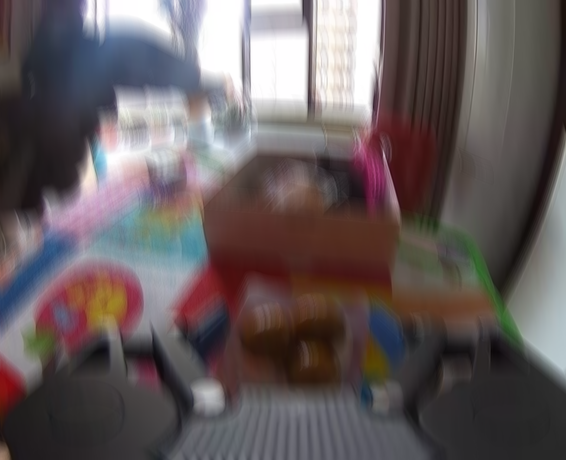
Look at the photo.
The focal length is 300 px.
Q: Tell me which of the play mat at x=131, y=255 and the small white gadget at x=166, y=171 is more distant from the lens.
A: the small white gadget
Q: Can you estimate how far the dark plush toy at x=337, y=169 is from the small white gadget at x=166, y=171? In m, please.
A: approximately 0.316 m
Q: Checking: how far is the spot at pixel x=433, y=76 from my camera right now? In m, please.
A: approximately 0.944 m
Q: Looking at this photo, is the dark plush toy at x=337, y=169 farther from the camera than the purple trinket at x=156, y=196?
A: no
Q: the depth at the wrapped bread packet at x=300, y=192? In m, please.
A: approximately 0.337 m
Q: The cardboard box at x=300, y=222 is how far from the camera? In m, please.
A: approximately 0.294 m
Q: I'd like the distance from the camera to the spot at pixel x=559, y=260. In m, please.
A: approximately 0.523 m
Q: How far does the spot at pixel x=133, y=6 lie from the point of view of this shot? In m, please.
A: approximately 2.597 m
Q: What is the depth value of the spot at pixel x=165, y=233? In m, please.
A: approximately 0.372 m
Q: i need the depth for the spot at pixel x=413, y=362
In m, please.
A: approximately 0.068 m
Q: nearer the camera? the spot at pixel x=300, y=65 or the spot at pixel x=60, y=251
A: the spot at pixel x=60, y=251
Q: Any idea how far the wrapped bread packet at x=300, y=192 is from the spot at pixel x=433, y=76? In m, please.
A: approximately 0.975 m
